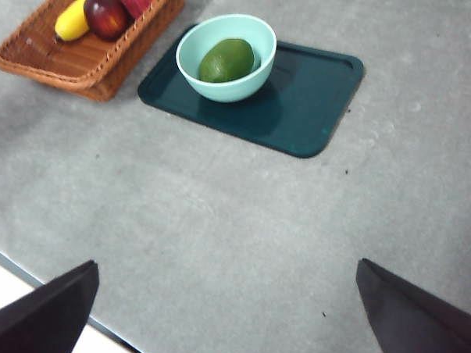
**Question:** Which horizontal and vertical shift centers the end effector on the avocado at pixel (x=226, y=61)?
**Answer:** left: 2 millimeters / up: 59 millimeters

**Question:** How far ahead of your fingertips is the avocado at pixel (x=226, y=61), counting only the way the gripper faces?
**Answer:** 334 millimeters

